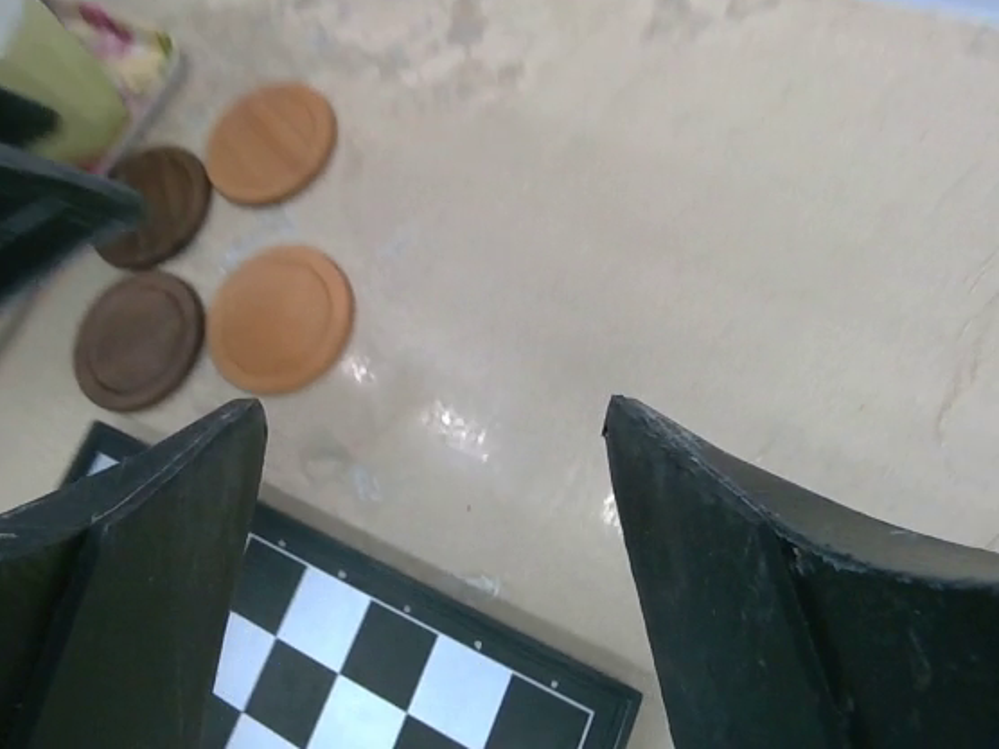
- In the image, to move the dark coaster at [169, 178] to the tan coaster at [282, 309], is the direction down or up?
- down
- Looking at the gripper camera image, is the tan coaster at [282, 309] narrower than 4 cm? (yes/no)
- no
